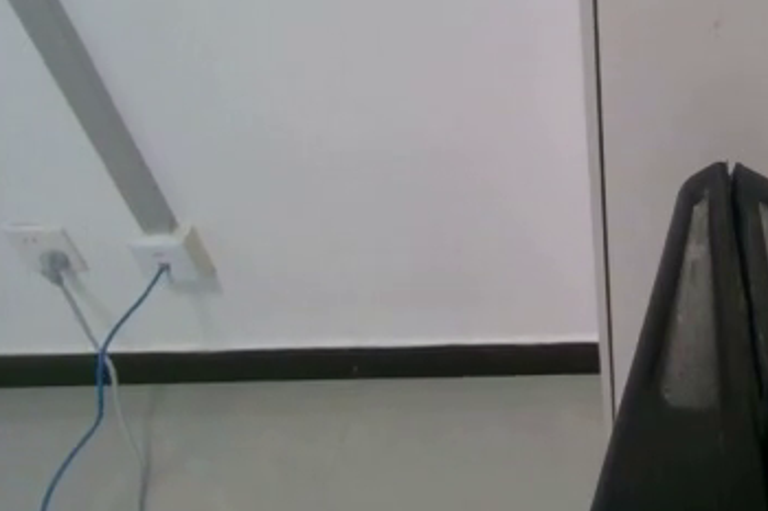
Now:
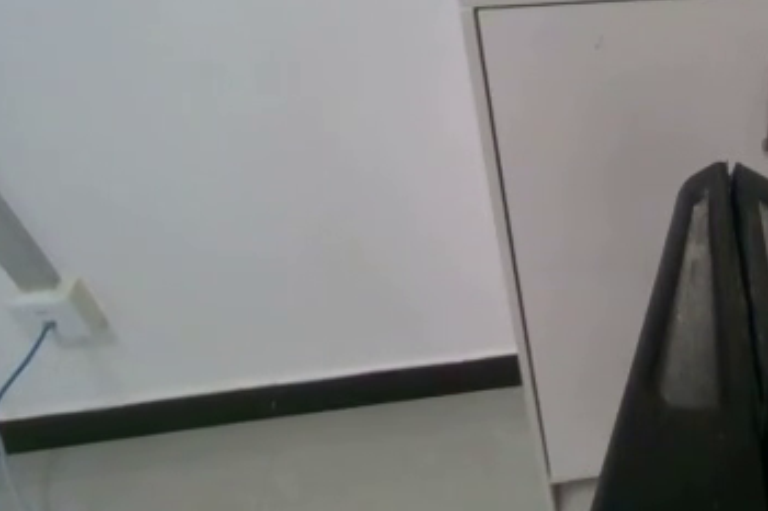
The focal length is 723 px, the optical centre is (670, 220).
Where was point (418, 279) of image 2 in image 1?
[505, 257]
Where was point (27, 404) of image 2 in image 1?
[139, 339]
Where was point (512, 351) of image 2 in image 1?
[594, 338]
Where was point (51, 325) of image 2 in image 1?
[166, 267]
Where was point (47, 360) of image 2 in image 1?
[159, 300]
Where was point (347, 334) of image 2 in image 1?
[432, 305]
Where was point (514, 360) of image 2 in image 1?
[595, 347]
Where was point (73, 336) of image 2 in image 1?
[184, 280]
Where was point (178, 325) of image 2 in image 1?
[277, 280]
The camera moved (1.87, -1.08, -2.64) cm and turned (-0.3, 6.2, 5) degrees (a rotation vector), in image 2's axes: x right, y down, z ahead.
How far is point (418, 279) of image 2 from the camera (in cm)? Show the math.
In image 1: (505, 257)
Lens distortion: small
With the camera's turn undone = (505, 257) rotated by (0.3, -6.2, -5) degrees = (424, 272)
Parallax in y = 272 − 279 = -7 px, too small to triangulate
Depth by eye ≈ 103.4 cm
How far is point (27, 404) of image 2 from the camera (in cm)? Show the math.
In image 1: (139, 339)
Lens distortion: small
With the camera's turn undone = (139, 339) rotated by (0.3, -6.2, -5) degrees = (22, 399)
Parallax in x = 22 − 27 = -5 px, too small to triangulate
Depth by eye ≈ 103.5 cm
